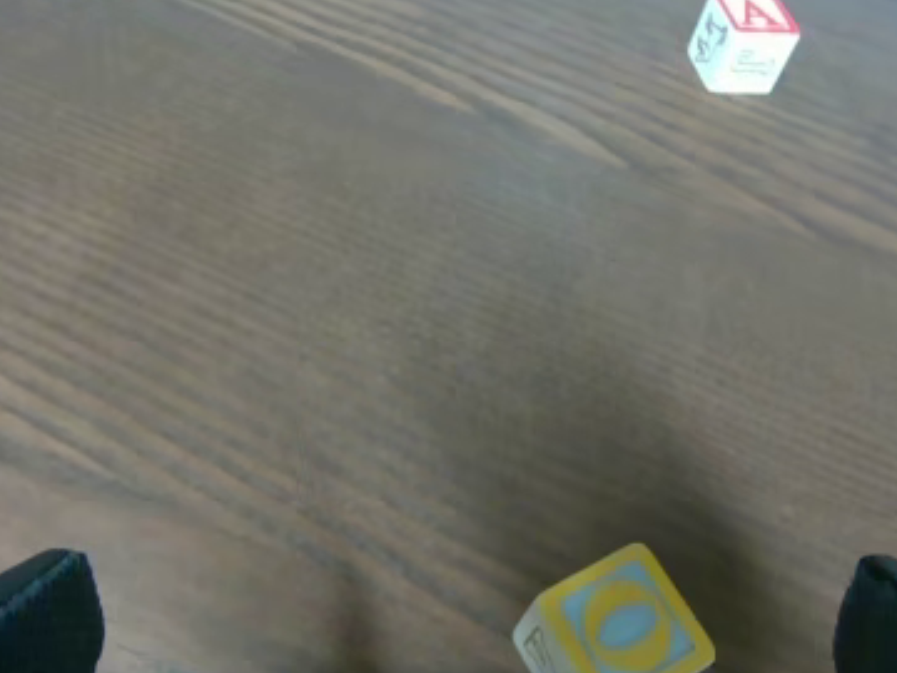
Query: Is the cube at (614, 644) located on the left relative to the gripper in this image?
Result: No
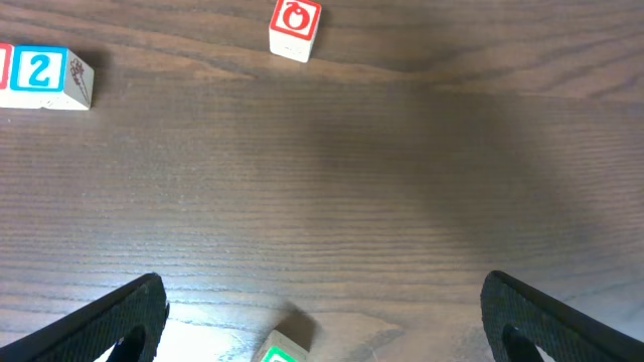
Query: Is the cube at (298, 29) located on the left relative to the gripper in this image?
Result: Yes
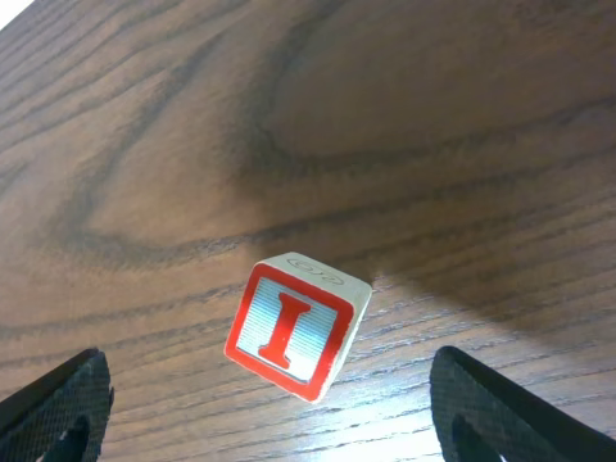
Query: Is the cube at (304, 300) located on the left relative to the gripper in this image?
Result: No
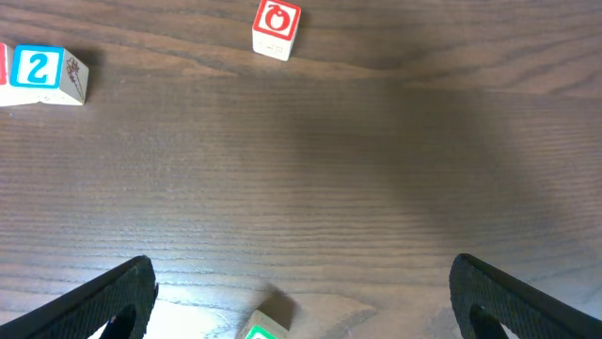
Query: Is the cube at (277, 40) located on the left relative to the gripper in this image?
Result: Yes
